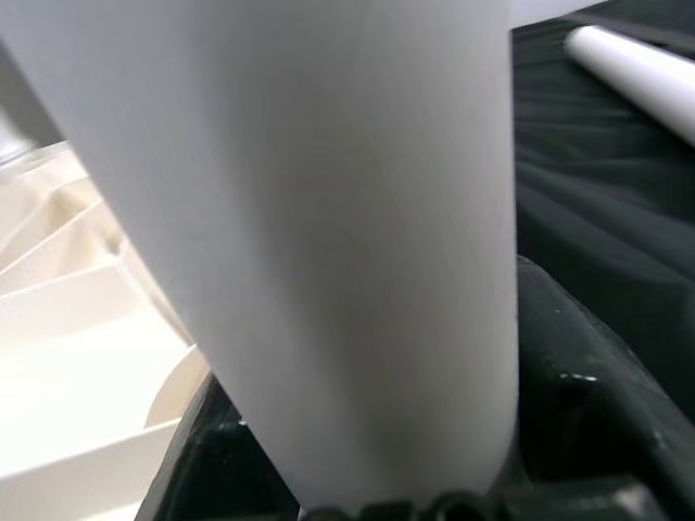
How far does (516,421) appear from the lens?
63 mm

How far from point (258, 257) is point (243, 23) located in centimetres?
2.5

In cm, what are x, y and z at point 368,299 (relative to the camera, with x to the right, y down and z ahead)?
(0.3, 0.6, 5.6)

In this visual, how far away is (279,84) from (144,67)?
0.013m

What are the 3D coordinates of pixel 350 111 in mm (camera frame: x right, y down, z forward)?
(0, -15, 47)

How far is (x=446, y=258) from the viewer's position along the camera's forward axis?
5.5 centimetres

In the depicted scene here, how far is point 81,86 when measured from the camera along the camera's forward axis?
1.80 inches

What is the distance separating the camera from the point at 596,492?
0.051 m

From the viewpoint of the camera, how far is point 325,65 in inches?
1.75

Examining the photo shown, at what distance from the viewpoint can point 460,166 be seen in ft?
0.171

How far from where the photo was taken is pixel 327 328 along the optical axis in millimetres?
58

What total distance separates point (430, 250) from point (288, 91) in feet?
0.082

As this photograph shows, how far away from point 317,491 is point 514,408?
3.0cm

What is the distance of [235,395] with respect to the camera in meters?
0.060

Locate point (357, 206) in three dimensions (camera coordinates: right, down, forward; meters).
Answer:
(0.001, -0.006, 0.051)

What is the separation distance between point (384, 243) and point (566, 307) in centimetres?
3.2

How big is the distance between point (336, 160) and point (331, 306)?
1.9 centimetres

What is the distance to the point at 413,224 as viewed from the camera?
5.3cm
